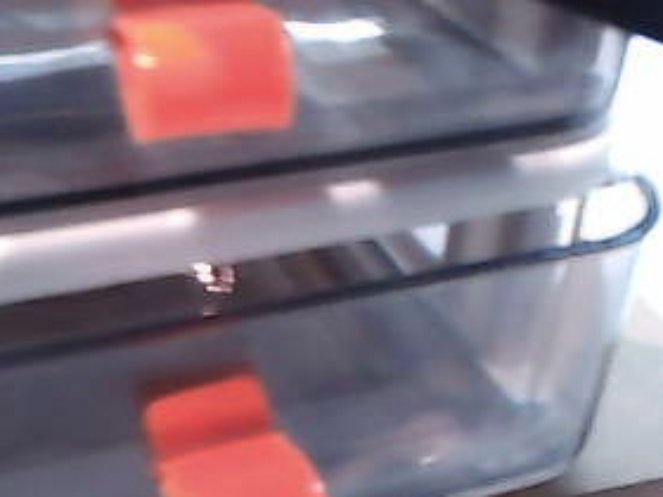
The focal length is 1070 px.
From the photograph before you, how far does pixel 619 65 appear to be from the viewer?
148 mm

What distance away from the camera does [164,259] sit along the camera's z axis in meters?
0.134

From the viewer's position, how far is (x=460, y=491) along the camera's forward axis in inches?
6.69

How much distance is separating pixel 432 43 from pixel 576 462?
0.257 feet

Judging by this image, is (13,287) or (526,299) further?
(526,299)

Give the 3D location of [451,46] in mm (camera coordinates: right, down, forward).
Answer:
(16, -27, 144)

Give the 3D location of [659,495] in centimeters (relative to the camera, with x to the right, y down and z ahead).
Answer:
(5.5, 4.1, 17.9)

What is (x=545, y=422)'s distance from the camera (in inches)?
6.81

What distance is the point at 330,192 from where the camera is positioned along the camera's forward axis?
0.452 feet

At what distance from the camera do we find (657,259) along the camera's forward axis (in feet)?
1.366

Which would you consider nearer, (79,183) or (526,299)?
(79,183)

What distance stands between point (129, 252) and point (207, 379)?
2.5 centimetres

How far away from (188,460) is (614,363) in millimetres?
98

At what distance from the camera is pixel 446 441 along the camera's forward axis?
16.6 cm

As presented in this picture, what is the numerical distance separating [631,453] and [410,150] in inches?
2.94

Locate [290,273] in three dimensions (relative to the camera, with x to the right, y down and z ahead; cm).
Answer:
(-0.6, 0.3, 14.8)

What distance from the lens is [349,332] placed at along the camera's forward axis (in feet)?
0.497

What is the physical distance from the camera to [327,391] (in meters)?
0.155

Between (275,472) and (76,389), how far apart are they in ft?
0.097
